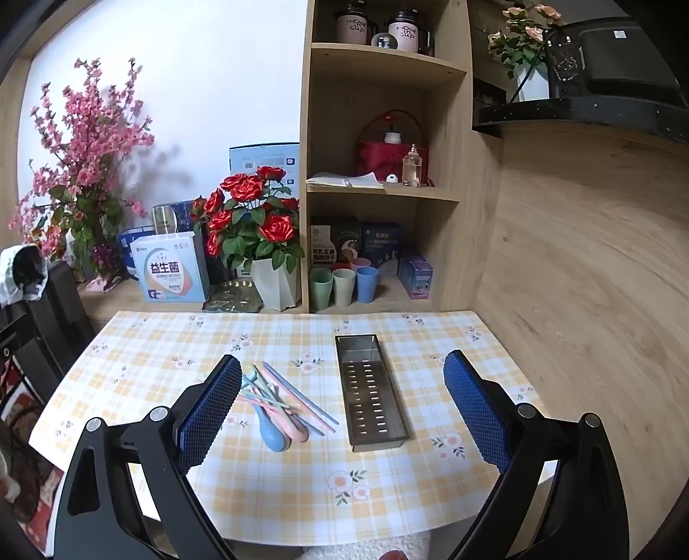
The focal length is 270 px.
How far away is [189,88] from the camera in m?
0.713

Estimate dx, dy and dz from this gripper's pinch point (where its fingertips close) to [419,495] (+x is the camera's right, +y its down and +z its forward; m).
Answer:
(0.121, 0.283, 0.174)

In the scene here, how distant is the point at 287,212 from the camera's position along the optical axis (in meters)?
0.715

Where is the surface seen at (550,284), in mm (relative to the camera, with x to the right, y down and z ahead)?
(470, -7, 458)

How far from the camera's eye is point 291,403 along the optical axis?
1.554 feet

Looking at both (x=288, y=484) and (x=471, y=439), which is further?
(x=471, y=439)

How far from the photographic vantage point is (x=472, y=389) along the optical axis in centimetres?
8.5

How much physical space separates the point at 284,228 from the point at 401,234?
0.525 m

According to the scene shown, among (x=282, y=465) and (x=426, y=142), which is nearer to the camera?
(x=282, y=465)

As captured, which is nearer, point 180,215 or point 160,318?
point 160,318

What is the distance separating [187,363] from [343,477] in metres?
0.435

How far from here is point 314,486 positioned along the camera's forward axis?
0.323 meters

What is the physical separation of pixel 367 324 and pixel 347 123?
0.681m

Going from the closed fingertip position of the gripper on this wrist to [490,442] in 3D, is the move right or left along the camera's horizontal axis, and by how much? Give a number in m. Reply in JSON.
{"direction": "right", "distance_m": 0.049}

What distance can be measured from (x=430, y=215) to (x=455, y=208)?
17.5cm

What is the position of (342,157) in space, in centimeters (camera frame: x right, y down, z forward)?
(1.0, -45.9, 86.2)

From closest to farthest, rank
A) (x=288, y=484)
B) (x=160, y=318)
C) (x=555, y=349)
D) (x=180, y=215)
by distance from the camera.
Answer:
(x=288, y=484) → (x=555, y=349) → (x=160, y=318) → (x=180, y=215)

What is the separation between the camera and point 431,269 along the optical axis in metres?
0.845

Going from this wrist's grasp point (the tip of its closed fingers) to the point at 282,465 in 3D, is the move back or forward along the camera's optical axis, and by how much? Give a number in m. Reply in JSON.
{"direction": "forward", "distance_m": 0.224}

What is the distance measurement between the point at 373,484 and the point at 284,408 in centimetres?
22.0

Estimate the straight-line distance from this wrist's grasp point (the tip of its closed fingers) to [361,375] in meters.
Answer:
0.446

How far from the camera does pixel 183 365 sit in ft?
1.744

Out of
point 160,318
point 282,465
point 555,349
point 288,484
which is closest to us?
point 288,484

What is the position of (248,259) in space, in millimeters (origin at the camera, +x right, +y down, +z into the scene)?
(-234, -70, 656)

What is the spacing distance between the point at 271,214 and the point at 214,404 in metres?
0.581

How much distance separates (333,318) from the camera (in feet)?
2.422

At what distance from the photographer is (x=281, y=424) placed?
410 mm
